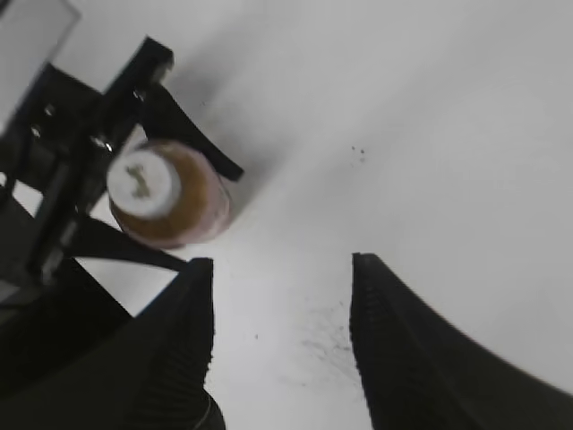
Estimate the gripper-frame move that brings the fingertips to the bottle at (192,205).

5 cm to the left, then 3 cm down, then 13 cm forward

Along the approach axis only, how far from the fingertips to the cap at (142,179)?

11 cm

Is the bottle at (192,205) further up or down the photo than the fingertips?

up

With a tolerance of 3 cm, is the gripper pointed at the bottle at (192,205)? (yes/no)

no

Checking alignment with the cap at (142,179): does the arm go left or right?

left

